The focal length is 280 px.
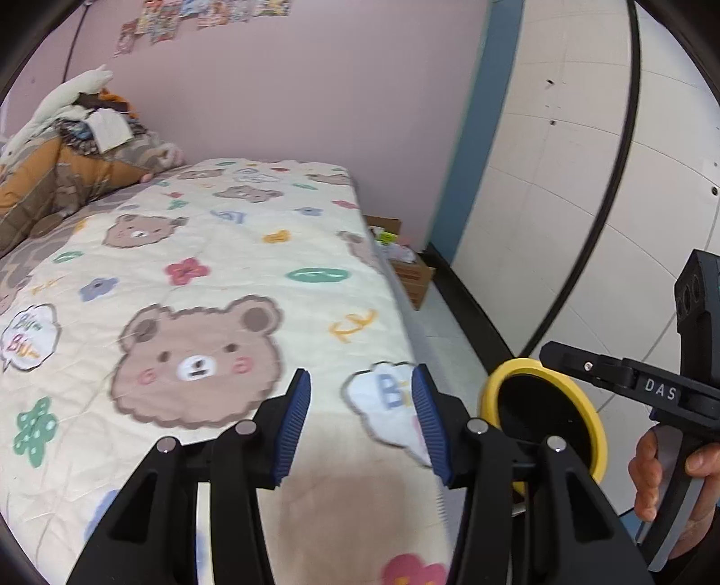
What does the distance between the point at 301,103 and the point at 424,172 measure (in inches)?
34.05

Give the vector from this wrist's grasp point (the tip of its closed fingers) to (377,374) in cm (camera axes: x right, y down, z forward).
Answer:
(1.9, 4.1, 16.9)

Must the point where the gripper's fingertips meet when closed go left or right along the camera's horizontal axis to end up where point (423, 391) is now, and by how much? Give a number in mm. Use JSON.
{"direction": "right", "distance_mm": 25}

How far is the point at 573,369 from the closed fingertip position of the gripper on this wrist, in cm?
13.6

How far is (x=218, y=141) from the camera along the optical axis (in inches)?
49.61

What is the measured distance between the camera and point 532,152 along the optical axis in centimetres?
86.8

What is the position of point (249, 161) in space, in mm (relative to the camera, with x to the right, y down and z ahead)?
(-606, -786, 1271)

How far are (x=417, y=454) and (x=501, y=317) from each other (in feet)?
3.430

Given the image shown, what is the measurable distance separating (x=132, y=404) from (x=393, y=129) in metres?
1.704

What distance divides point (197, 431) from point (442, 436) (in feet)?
0.754

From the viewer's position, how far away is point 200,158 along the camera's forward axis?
129.0cm

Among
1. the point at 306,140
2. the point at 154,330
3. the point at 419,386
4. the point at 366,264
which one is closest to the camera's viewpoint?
the point at 419,386

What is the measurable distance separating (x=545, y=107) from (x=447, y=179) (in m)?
0.892

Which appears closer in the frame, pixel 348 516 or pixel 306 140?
pixel 348 516

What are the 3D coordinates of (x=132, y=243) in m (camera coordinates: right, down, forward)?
(-0.494, -0.135, 0.436)

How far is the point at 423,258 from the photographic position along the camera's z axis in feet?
6.331

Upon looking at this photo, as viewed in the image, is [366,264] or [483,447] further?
[366,264]

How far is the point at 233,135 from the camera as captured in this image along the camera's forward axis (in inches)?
49.68

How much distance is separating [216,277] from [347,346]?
0.251 meters

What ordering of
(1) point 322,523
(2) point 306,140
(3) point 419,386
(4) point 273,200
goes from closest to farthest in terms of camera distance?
(3) point 419,386, (1) point 322,523, (4) point 273,200, (2) point 306,140

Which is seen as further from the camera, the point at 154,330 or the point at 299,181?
the point at 299,181

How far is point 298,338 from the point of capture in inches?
12.84

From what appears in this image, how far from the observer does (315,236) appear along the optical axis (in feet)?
1.883

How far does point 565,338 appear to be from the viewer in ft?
2.465

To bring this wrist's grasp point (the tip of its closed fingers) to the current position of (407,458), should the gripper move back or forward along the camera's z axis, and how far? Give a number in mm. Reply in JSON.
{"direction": "forward", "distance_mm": 91}

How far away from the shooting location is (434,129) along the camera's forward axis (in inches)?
55.07

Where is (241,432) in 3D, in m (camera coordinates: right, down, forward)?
(-0.035, 0.037, 0.070)
